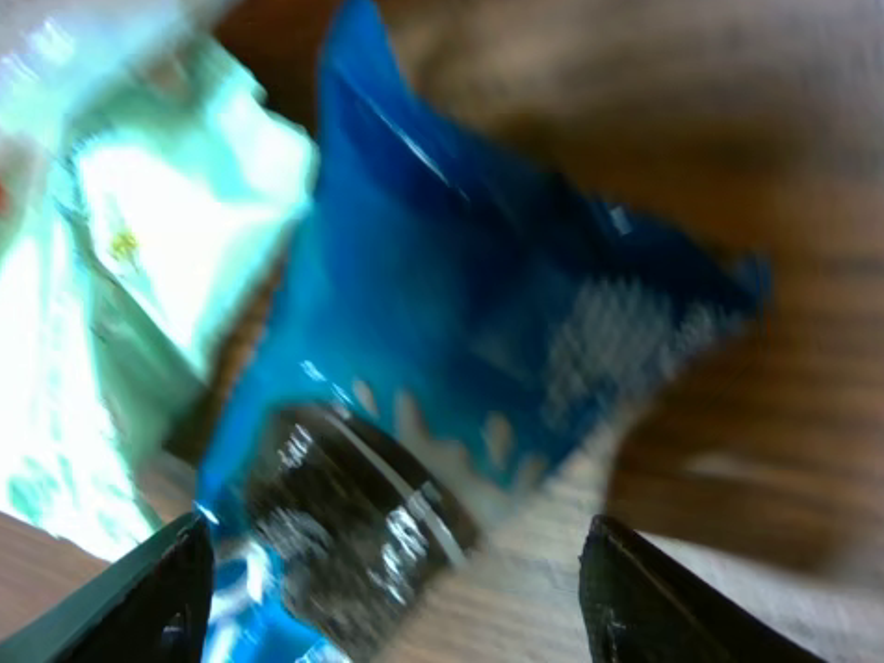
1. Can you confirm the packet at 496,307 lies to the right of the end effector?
yep
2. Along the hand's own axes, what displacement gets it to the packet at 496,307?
right: 15 mm, up: 38 mm, forward: 7 mm
